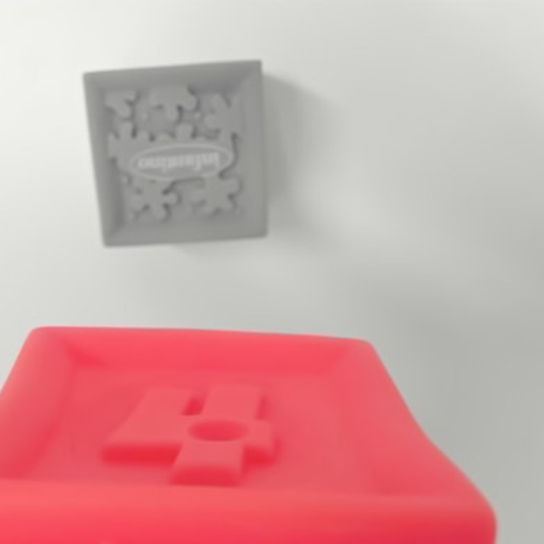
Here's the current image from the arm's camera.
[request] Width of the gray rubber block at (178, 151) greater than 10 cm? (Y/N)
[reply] N
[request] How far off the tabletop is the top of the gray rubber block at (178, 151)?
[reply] 5.3 cm
